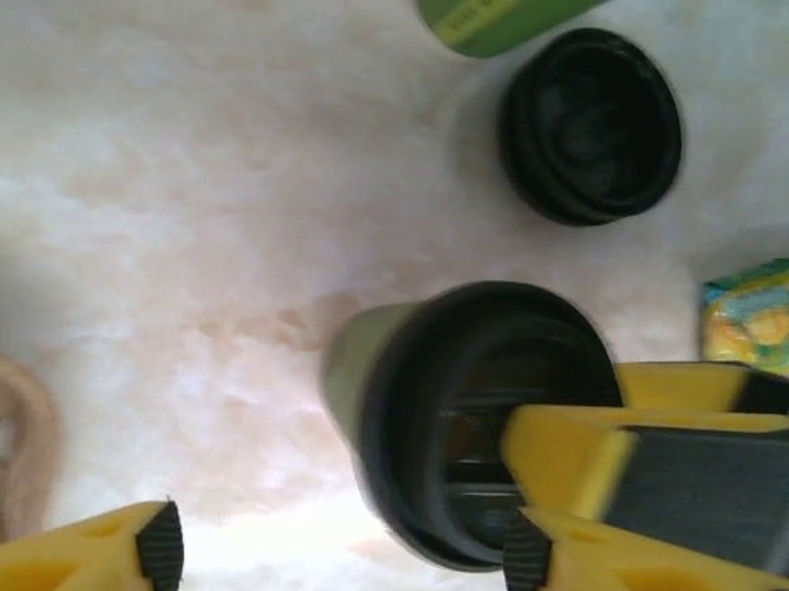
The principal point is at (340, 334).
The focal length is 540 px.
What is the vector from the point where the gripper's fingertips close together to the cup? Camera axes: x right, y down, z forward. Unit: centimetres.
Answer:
(3.2, -1.3, 5.5)
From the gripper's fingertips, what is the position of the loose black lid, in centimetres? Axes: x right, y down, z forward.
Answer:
(12.2, -13.7, 16.8)
